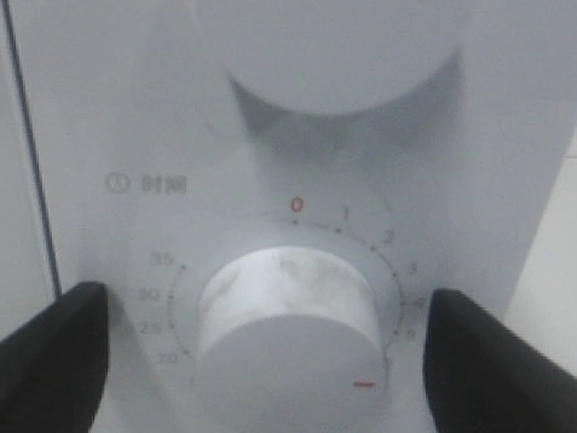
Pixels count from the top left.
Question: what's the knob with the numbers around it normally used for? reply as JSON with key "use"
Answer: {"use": "setting the time"}

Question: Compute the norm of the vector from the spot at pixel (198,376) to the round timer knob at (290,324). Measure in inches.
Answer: 0.8 inches

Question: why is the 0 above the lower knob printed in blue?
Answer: It isn't blue, the 0 is printed in a reddish-orange.

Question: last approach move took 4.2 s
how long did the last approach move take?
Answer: The last approach move took 4.2 s.

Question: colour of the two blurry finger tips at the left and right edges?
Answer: Black

